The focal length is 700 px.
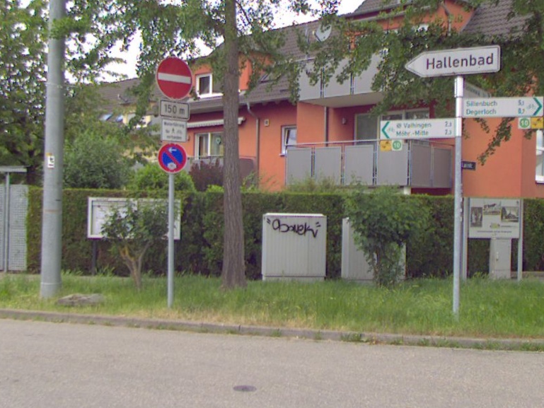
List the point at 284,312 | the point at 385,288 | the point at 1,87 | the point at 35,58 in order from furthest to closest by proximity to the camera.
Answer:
1. the point at 35,58
2. the point at 1,87
3. the point at 385,288
4. the point at 284,312

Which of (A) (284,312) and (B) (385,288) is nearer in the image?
(A) (284,312)

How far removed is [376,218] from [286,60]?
3.12 meters

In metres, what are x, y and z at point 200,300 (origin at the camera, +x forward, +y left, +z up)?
(9.93, 1.01, -1.31)

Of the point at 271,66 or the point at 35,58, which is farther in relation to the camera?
the point at 35,58

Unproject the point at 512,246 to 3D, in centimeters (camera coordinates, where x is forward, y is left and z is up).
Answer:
(1676, -572, -96)

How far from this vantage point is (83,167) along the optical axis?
638 inches

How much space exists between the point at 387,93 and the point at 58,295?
230 inches

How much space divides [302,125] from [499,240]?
10537mm

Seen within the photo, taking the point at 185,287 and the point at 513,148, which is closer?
the point at 185,287

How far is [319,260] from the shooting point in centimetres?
1285

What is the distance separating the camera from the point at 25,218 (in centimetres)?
1504

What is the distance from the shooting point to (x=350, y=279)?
12.2m

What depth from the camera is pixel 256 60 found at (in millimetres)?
12601

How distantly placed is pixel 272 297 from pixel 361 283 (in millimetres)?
2194

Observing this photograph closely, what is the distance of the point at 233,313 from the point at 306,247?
377 centimetres

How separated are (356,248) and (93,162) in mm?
6733

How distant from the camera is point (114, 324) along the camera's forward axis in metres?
9.18

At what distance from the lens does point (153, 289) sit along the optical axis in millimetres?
10601

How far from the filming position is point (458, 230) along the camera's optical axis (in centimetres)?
1646

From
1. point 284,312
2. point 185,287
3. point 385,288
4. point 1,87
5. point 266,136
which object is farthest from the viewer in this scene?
point 266,136

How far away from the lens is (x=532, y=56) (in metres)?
10.3

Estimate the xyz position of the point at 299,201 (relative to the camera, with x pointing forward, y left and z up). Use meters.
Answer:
(15.48, -0.61, 0.06)
